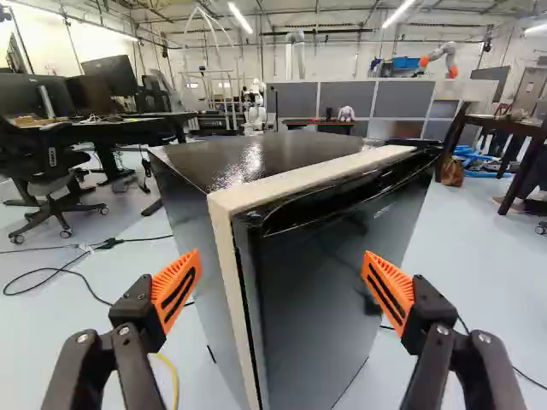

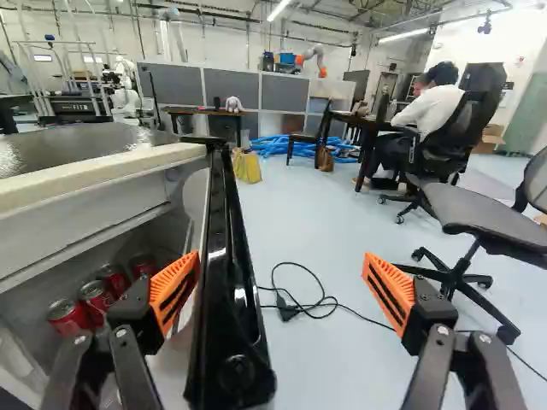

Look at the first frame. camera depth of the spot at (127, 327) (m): 0.10
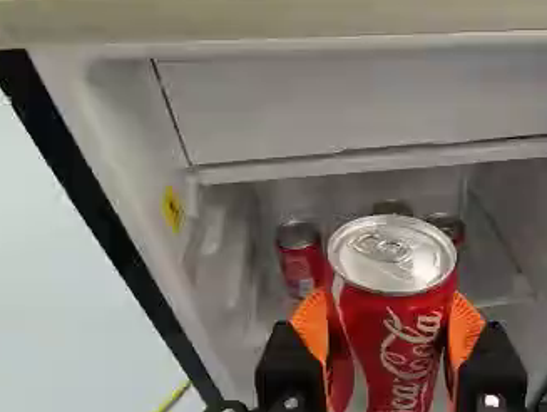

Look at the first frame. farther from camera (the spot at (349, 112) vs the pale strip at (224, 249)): spot at (349, 112)
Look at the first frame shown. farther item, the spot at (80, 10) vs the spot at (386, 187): spot at (80, 10)
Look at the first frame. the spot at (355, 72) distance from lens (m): 6.67
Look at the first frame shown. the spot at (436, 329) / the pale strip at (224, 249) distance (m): 0.19
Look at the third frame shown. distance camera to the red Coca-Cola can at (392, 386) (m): 0.15
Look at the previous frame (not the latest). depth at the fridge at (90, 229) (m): 0.37
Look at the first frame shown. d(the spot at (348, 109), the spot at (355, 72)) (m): 5.20
